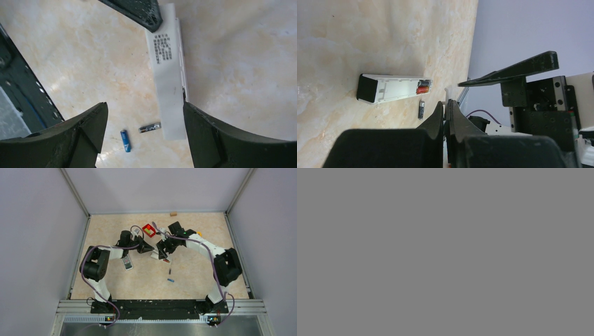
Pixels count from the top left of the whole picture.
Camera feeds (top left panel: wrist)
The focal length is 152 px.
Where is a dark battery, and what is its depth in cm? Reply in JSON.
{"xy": [149, 128], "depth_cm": 26.2}
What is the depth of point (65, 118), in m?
0.337
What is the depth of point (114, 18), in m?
0.245
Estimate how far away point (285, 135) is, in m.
0.204
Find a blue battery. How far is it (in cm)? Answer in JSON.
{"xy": [125, 140], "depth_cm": 28.6}
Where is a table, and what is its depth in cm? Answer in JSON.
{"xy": [87, 52], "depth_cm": 27.7}
